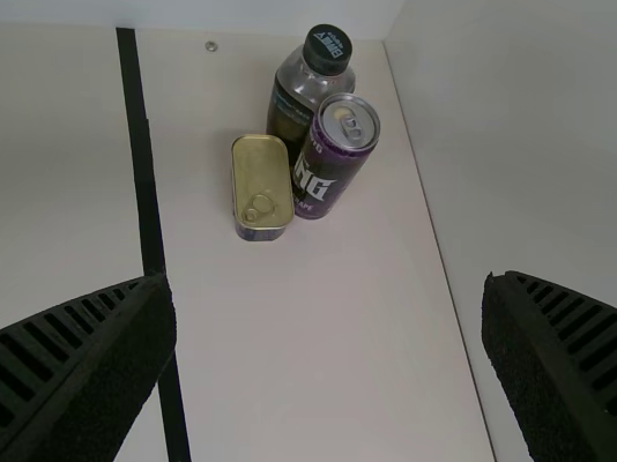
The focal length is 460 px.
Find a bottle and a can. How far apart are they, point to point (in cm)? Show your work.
Bottle: pixel (316, 72), depth ≈ 38.3 cm
Can: pixel (341, 141), depth ≈ 36.7 cm
Gap in the image plane ≈ 6.7 cm
Depth gap = 38.3 − 36.7 = 1.6 cm
Straight-line distance = √(gap in the image plane² + depth gap²) = √(6.7² + 1.6²) = 6.9 cm
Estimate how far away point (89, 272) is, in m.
0.41
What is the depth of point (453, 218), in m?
0.52
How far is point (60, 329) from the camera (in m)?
0.08
